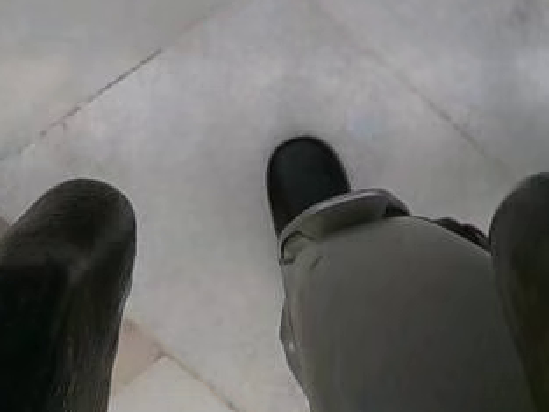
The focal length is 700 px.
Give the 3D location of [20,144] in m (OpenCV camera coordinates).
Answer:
(-0.217, -0.052, 0.594)

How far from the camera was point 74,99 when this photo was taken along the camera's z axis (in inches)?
23.07

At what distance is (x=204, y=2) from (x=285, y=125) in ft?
0.396

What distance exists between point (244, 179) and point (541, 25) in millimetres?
275

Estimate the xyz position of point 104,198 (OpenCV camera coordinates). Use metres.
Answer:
(-0.024, -0.001, 0.100)

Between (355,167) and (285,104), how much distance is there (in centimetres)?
7.9

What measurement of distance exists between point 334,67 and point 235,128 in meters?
0.096

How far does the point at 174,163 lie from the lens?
1.949 feet

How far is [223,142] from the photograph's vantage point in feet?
1.937

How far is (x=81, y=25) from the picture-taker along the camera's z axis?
1.885 feet

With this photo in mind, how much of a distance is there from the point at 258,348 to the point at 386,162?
19.5cm

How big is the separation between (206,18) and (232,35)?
2.6 centimetres

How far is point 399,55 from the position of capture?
0.578 metres

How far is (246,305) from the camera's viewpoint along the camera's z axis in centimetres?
61.1

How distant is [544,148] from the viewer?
1.931ft

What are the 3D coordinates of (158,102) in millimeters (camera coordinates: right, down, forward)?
(-97, -87, 585)

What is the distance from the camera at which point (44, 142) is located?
59.3 cm

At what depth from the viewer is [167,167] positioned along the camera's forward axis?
595 millimetres
